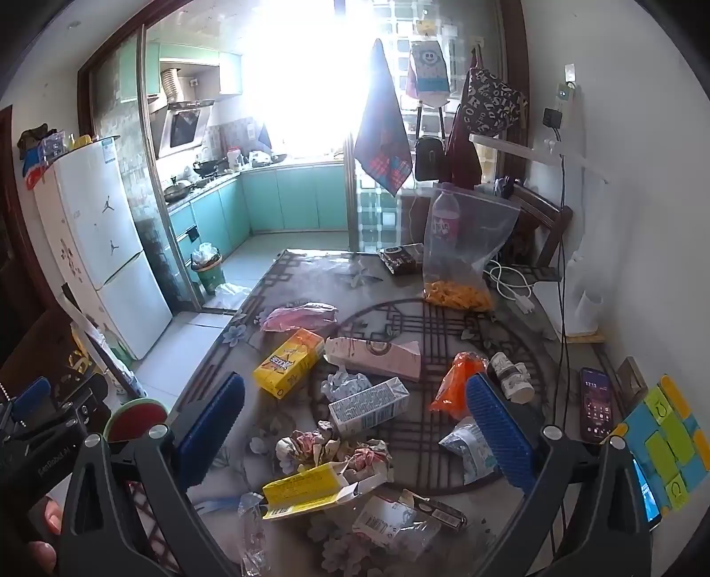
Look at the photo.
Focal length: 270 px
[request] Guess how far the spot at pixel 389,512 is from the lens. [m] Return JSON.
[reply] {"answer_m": 0.23}
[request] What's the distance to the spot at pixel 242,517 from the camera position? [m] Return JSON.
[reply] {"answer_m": 0.26}
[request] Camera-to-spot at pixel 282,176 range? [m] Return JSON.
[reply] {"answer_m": 2.52}
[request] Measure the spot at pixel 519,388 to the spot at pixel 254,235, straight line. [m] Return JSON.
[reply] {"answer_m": 3.09}
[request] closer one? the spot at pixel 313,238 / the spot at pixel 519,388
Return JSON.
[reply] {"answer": "spot at pixel 519,388"}
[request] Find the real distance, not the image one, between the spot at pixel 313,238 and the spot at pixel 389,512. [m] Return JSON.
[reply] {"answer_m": 2.70}
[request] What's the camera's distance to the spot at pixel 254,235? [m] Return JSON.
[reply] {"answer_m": 2.95}
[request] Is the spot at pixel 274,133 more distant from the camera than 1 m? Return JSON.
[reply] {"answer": true}
